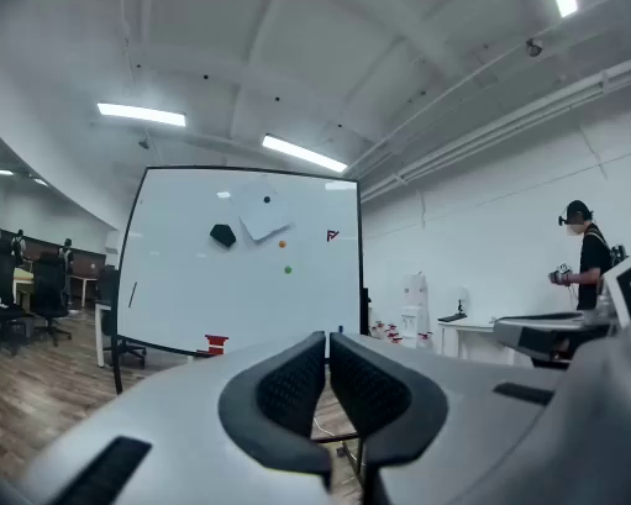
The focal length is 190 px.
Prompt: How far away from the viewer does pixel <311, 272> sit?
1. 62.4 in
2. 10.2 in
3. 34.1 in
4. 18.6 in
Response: 3

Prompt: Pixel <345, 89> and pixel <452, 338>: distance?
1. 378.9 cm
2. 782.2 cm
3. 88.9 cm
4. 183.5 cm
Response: 1

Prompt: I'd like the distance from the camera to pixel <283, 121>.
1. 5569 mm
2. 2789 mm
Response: 2

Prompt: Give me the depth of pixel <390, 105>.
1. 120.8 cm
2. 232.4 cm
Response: 2

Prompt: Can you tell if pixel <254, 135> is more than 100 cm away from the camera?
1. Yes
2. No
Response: 1

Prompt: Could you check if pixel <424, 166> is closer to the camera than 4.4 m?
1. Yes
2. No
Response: 1

